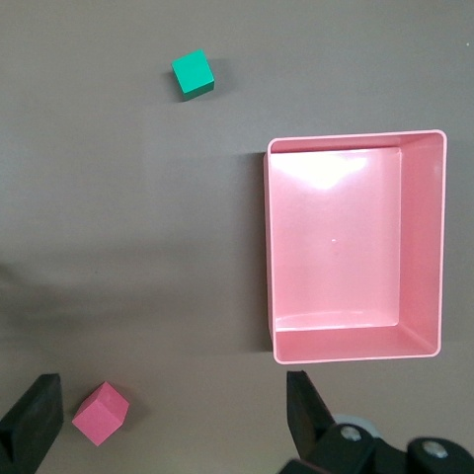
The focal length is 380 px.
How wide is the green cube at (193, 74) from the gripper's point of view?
2.2 inches.

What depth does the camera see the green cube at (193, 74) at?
22.2 inches.

